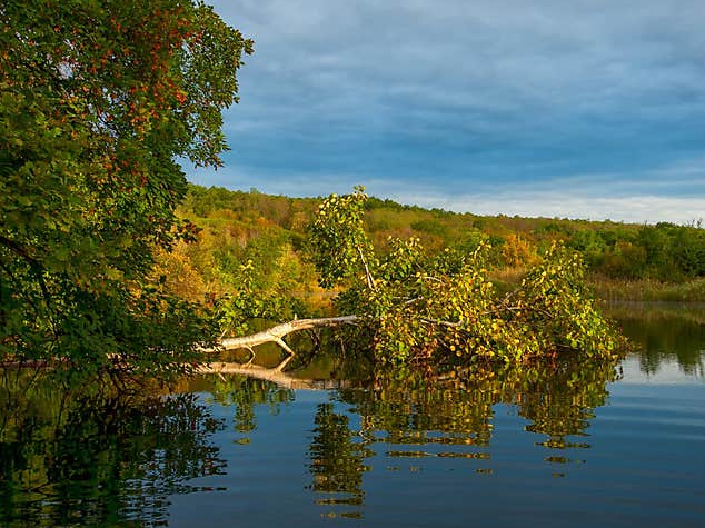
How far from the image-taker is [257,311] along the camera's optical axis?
22.9 meters

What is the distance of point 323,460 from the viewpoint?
10.3m

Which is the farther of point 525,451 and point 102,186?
point 102,186

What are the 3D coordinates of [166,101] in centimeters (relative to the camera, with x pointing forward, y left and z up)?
(1253, 305, 266)

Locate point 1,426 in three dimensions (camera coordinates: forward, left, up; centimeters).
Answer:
(1247, 570, -265)

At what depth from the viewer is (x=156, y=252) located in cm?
2434

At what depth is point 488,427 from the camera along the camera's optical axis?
40.8 ft

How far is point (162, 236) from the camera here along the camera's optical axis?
14.3 m

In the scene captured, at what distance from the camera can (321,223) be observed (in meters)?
24.0

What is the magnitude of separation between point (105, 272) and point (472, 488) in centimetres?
539

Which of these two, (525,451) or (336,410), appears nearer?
(525,451)

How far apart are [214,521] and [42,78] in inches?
312

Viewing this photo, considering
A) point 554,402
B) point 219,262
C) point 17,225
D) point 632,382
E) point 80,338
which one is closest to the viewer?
point 17,225

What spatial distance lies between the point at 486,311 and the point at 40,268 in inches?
578

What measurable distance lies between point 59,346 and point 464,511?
614 centimetres

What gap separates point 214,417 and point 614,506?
25.6 feet

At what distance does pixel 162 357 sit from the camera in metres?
12.3

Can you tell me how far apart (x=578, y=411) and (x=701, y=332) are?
67.9 ft

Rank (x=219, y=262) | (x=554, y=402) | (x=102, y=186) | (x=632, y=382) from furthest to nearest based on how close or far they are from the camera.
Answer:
(x=219, y=262) → (x=632, y=382) → (x=554, y=402) → (x=102, y=186)

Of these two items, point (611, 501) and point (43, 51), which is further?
point (43, 51)

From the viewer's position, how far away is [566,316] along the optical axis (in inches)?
874

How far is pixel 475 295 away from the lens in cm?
2166

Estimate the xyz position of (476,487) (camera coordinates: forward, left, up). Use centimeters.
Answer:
(871, -145, -261)
